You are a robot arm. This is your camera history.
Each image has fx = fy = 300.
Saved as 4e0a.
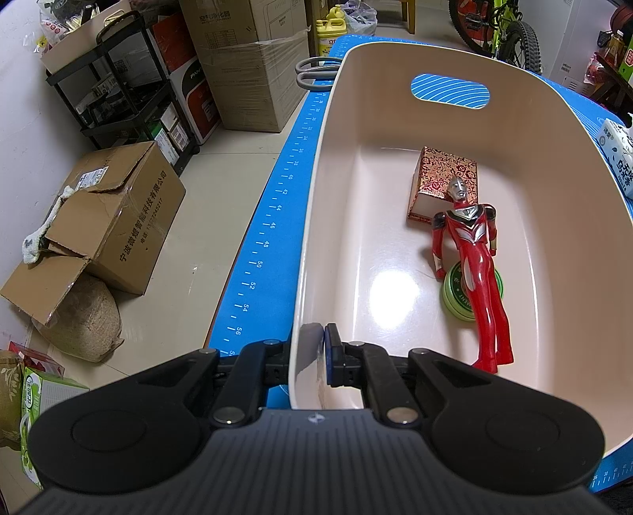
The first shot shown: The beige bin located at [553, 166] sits 20cm from the camera.
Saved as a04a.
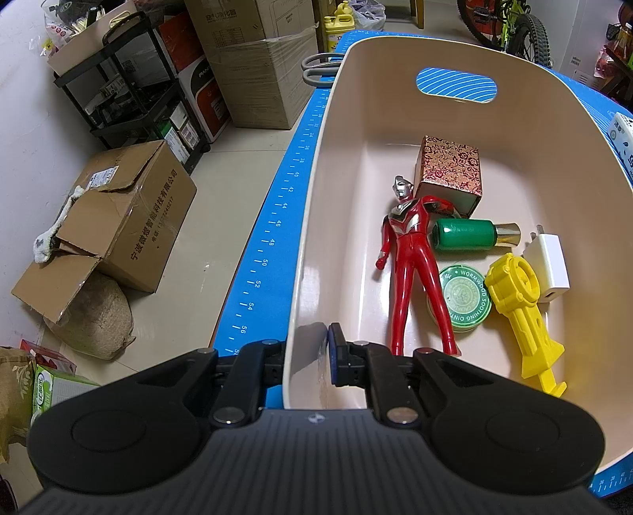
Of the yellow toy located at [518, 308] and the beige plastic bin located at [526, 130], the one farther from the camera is the beige plastic bin.
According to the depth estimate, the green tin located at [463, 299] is 19cm from the camera.
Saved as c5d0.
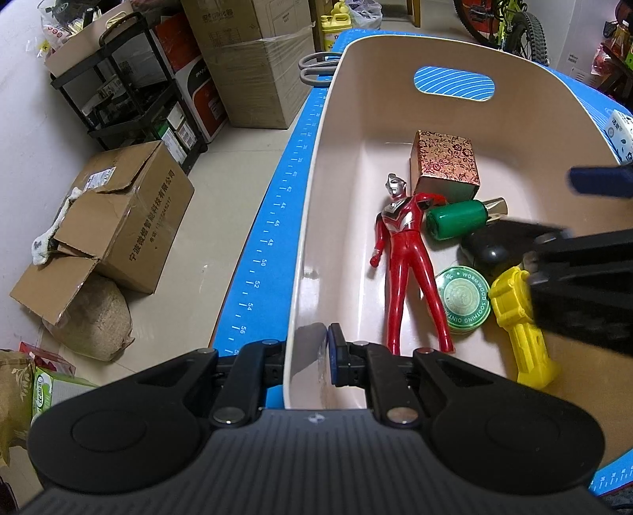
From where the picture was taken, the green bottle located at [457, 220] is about 21cm away.
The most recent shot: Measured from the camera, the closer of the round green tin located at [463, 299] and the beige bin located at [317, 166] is the beige bin.
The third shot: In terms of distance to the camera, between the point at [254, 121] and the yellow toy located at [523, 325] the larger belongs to the point at [254, 121].
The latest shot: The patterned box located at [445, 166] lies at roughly 22cm from the camera.
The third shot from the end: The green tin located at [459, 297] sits 20cm from the camera.
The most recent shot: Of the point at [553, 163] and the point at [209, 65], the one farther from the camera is the point at [209, 65].
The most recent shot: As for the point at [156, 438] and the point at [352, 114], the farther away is the point at [352, 114].
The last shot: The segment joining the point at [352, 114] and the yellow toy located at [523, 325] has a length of 21cm.
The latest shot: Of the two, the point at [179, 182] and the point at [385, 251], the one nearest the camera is the point at [385, 251].
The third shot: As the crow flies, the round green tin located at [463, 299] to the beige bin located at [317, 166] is 14cm.
